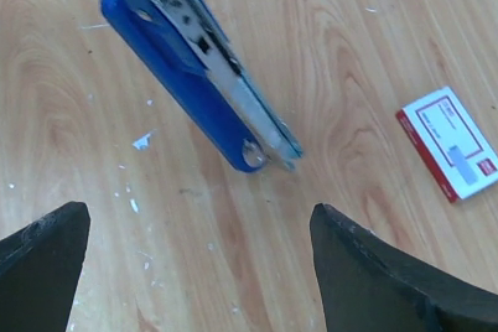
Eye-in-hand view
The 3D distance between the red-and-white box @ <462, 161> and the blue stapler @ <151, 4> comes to 22.9 cm.
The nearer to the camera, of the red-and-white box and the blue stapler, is the blue stapler.
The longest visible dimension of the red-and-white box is 6.9 cm.
